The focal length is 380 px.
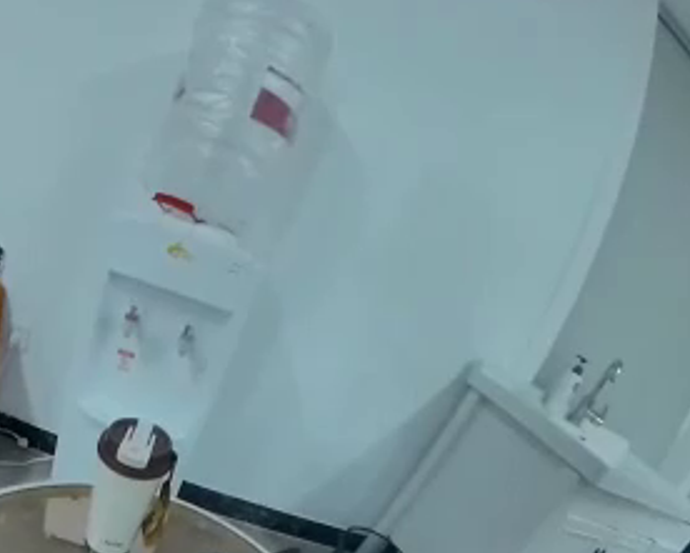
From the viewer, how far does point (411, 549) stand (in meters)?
1.022

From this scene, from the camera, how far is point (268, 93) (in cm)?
67.7

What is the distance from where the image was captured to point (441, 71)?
3.437ft

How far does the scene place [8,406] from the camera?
81.2cm

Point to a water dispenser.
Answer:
(181, 273)

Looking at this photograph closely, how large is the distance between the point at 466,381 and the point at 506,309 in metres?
0.249

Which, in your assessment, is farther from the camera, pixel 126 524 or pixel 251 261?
pixel 251 261

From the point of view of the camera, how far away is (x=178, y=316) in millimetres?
645

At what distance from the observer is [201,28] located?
0.665 meters

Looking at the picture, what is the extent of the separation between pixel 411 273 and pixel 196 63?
2.390 ft

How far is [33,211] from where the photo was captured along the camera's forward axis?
0.797 meters

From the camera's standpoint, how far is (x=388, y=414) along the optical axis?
112.8cm

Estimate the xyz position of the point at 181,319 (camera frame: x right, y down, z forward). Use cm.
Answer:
(-29.7, 7.1, 64.8)

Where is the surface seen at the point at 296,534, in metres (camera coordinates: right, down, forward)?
(-0.122, 0.885, 1.115)

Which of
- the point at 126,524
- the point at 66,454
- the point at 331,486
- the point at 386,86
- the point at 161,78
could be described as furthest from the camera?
the point at 331,486

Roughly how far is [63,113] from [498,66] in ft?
3.851

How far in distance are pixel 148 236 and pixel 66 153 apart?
48.6 centimetres

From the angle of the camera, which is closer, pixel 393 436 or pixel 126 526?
pixel 126 526
